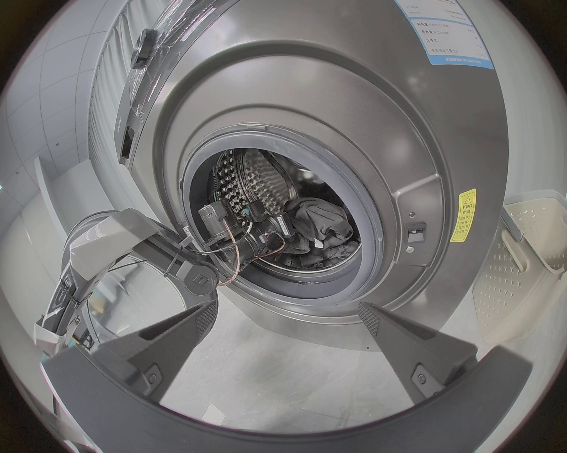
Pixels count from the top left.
the depth at the spot at (179, 211)? Answer: The spot at (179, 211) is at a depth of 27.4 centimeters.
the depth at the spot at (406, 272)? Answer: The spot at (406, 272) is at a depth of 14.8 centimeters.
the depth at the spot at (308, 326)? Answer: The spot at (308, 326) is at a depth of 35.6 centimeters.
the depth at the spot at (179, 145)? Answer: The spot at (179, 145) is at a depth of 17.0 centimeters.
the depth at the spot at (169, 195)? Answer: The spot at (169, 195) is at a depth of 25.1 centimeters.
the depth at the spot at (384, 101)? Answer: The spot at (384, 101) is at a depth of 7.3 centimeters.
Estimate the distance between the camera and the spot at (339, 292). Answer: Along the camera's viewing axis, the spot at (339, 292) is 22.7 centimeters out.
How far apart, point to point, are the spot at (179, 145) and the spot at (308, 326)? Answer: The direct distance between the spot at (179, 145) and the spot at (308, 326) works out to 46.7 centimeters.
